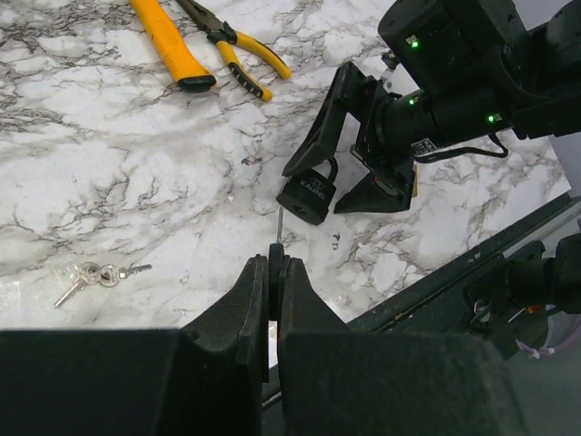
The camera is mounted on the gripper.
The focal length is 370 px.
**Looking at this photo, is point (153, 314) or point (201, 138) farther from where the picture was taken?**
Point (201, 138)

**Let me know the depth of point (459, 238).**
51.0 centimetres

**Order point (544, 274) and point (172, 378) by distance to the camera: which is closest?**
Point (172, 378)

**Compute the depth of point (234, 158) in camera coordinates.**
39.6 centimetres

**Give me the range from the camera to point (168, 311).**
33.5 centimetres

